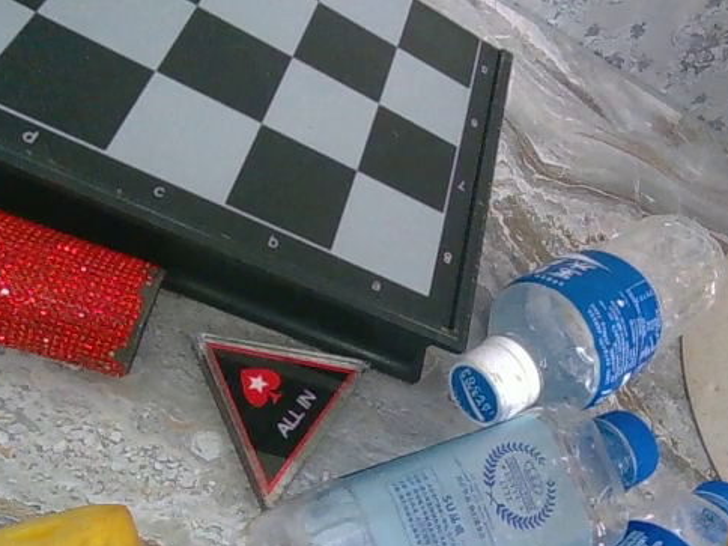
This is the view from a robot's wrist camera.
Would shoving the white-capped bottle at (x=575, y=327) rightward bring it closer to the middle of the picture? no
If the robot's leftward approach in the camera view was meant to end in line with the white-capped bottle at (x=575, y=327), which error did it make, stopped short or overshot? overshot
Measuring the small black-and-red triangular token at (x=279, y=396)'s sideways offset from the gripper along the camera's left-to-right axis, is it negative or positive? negative
